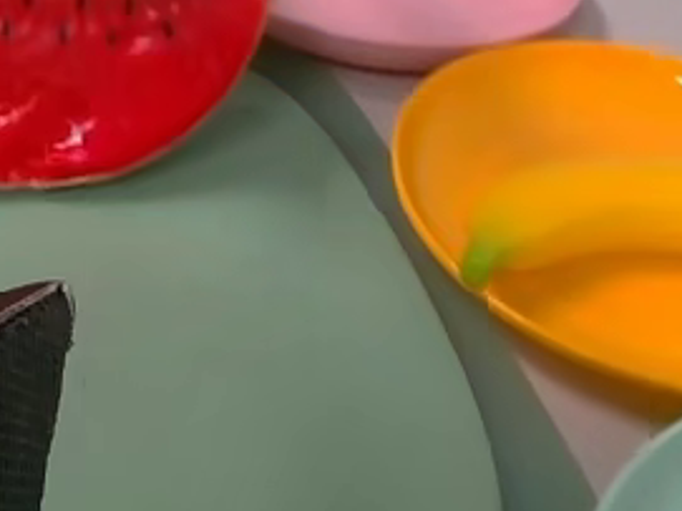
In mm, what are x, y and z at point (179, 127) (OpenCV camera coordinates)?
(-53, -42, 326)

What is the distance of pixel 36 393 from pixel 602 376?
23.6cm

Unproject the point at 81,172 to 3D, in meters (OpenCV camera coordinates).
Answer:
(-0.085, -0.027, 0.322)

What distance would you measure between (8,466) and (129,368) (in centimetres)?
20.6

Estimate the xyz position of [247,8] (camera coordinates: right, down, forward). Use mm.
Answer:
(-31, -81, 325)

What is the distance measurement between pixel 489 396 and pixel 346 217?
0.282ft

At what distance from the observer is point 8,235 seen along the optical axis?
322 millimetres

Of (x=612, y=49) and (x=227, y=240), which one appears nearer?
(x=227, y=240)

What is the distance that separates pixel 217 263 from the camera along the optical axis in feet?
1.055

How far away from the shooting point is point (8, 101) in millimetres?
311

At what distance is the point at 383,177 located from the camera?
0.364 meters

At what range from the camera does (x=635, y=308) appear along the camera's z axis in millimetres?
322

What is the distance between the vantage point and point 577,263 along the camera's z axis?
1.089 ft

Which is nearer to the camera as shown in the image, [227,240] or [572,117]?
[227,240]

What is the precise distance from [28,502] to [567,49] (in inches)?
14.09

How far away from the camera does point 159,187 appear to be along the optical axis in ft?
1.143

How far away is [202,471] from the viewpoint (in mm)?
259

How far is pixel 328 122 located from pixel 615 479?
18.9 cm

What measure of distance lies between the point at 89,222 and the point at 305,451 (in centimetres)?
11.7

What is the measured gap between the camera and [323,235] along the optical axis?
0.335 meters
